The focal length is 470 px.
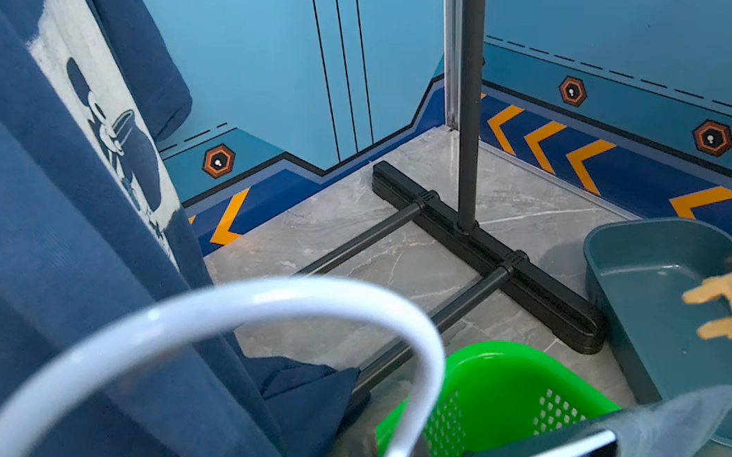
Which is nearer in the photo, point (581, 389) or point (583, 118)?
point (581, 389)

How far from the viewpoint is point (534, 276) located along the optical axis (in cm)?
52.6

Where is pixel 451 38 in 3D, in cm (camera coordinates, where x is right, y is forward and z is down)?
(15.2, 79.9, -31.6)

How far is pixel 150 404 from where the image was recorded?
0.13 meters

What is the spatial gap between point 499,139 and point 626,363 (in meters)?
0.50

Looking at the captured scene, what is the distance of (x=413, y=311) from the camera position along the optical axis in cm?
7.7

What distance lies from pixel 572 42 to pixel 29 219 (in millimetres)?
717

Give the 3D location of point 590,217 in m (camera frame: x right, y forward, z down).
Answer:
(0.316, 0.643, -0.017)

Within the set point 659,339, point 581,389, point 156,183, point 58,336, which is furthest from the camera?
point 659,339

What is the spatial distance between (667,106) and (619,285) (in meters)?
0.24

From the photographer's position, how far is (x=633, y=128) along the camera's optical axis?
0.65m

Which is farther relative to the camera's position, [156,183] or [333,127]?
[333,127]

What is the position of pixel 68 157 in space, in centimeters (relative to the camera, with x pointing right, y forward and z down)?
(-11.2, 18.2, -2.6)

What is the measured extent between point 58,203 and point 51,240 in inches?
0.40

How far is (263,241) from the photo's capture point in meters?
0.68

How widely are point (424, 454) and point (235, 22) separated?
58.2cm

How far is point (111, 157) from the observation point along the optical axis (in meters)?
0.29

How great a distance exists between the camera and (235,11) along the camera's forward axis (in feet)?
1.86

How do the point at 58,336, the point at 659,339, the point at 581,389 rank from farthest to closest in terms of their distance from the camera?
the point at 659,339, the point at 581,389, the point at 58,336

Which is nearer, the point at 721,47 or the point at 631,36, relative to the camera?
the point at 721,47

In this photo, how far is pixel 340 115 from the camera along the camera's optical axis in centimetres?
74.1

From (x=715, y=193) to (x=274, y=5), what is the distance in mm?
626

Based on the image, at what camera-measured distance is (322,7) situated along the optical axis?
63.5 cm
